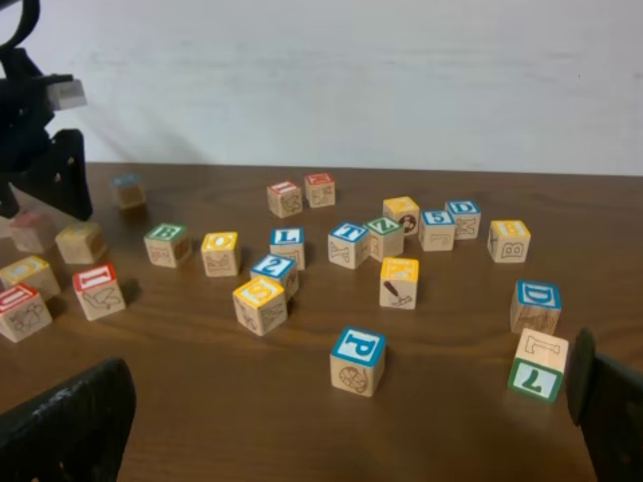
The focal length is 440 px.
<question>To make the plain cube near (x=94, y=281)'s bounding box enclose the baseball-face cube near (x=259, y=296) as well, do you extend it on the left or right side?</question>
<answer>Right.</answer>
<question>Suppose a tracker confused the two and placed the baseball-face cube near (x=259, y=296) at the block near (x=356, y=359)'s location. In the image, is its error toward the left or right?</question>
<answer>Right.</answer>
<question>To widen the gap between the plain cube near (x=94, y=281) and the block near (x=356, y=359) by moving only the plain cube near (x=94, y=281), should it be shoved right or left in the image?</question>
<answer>Left.</answer>
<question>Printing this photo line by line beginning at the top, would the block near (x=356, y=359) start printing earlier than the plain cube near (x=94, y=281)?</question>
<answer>No.</answer>
